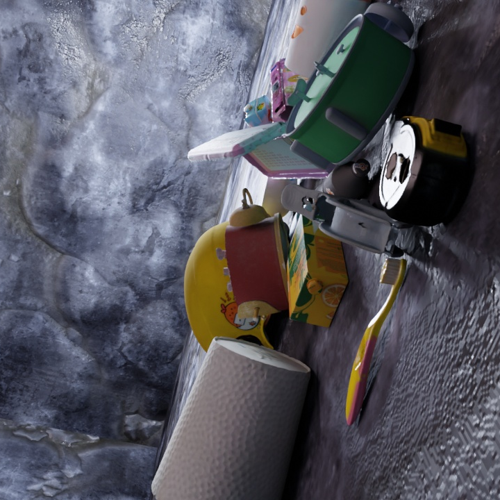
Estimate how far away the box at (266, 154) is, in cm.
78.5
